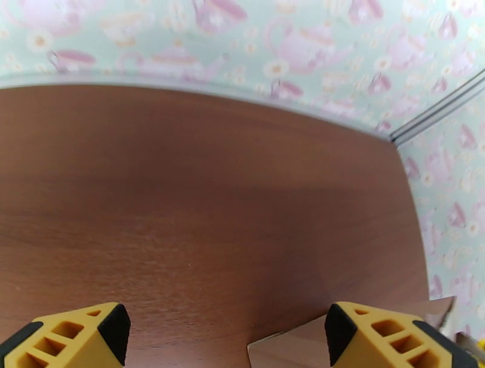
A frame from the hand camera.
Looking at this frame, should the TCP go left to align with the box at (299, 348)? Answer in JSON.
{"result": false}
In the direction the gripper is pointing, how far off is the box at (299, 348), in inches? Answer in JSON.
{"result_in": 2.8}
